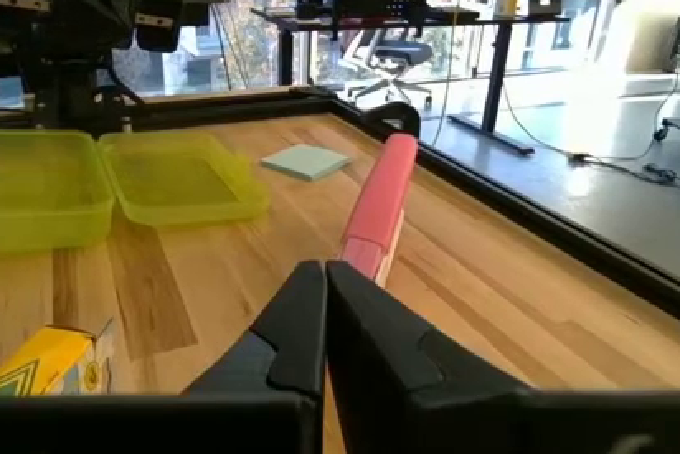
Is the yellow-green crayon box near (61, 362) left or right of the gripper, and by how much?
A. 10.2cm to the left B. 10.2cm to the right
A.

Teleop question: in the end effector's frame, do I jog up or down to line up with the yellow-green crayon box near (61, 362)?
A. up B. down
B.

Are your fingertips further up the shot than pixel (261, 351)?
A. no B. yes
B.

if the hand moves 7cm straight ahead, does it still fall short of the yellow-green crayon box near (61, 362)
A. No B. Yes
B.

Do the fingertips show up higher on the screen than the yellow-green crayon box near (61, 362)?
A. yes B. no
A.

